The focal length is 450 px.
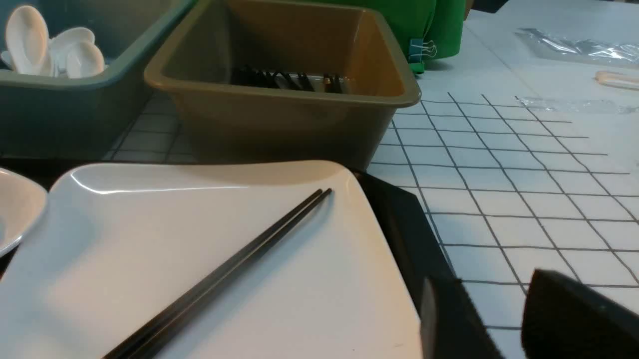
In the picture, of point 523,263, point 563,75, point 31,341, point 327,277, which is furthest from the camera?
point 563,75

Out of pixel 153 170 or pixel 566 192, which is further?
pixel 566 192

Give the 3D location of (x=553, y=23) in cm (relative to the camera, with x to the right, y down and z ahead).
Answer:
(49.8, -36.6, 100.8)

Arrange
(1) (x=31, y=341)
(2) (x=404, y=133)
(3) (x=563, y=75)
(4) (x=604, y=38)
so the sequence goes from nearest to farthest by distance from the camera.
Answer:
1. (1) (x=31, y=341)
2. (2) (x=404, y=133)
3. (3) (x=563, y=75)
4. (4) (x=604, y=38)

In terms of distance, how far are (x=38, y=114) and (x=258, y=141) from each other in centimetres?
17.8

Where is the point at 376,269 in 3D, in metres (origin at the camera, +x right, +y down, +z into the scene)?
(0.033, 0.056, 0.312)

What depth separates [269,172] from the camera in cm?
38.5

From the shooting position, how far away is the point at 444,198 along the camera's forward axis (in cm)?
41.6

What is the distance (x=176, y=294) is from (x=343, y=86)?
0.395 metres

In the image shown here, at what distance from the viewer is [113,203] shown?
0.344 metres

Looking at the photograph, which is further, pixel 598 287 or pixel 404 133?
pixel 404 133

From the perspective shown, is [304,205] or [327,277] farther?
[304,205]

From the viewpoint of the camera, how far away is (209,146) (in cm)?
41.0

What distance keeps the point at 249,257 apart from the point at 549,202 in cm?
28.7

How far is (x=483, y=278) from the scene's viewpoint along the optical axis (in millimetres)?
337

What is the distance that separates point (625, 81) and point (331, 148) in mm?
578

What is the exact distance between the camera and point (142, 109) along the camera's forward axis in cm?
49.9

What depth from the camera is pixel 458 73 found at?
69.3cm

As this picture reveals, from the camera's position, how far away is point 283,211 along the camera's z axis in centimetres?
36.1

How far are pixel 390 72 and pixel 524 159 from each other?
17.6 cm

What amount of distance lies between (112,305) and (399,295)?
17.6 centimetres

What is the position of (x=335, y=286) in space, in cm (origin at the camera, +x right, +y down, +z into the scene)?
(0.4, 6.6, 30.2)

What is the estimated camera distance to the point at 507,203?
1.374 ft
